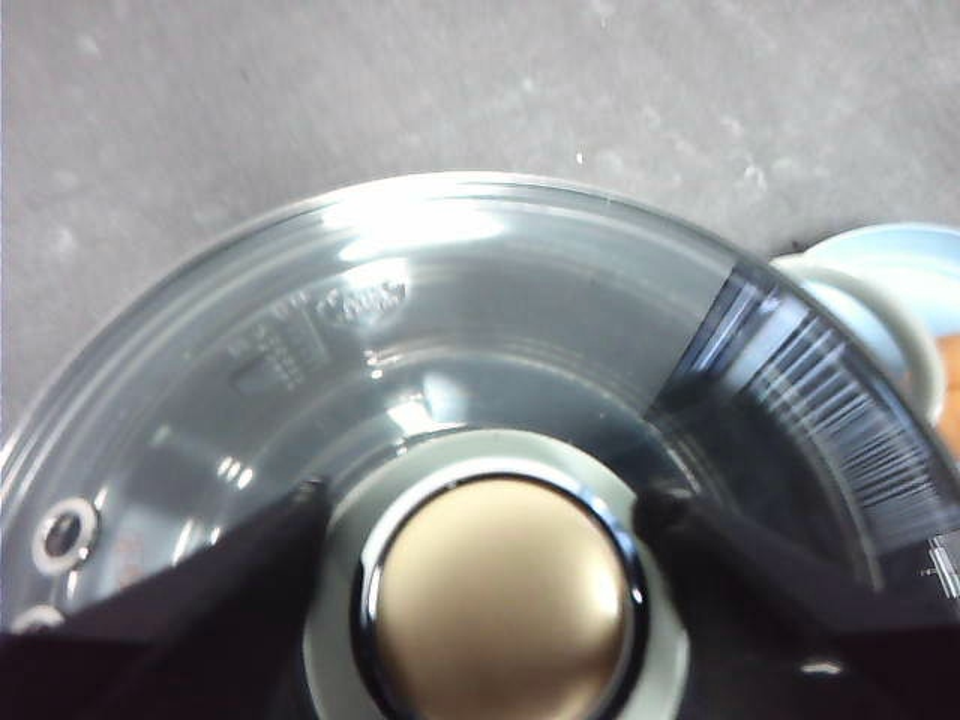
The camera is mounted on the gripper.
side-to-side offset of the lid @ (452,345) from fingertips
Report lengths in cm.
Answer:
Left 1.3 cm
Distance the end effector must still advance to draw even with the lid @ (452,345) in cm?
Answer:
10.0 cm
Tell me how the hand must move, in its own frame, to be at the knob @ (498,602). Report lengths in cm.
Answer:
Right 0.1 cm, then down 0.4 cm, then back 2.5 cm
